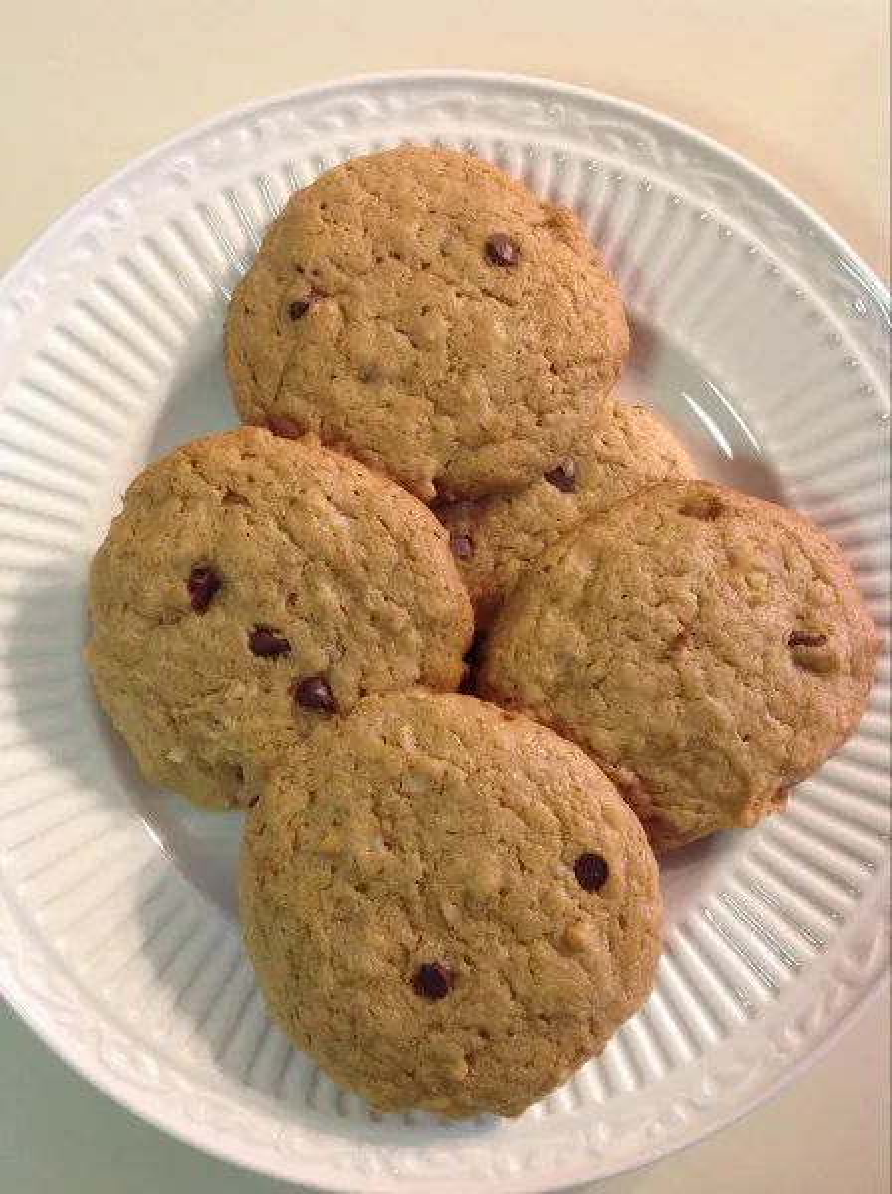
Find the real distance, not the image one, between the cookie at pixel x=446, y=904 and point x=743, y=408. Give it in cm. about 12.5 centimeters
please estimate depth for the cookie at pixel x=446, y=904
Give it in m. about 0.253 meters
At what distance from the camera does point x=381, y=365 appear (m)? about 0.269 meters
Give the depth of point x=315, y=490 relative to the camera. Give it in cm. about 25.9 centimeters
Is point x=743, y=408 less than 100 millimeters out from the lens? no
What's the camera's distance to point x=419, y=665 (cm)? about 26.5 centimeters
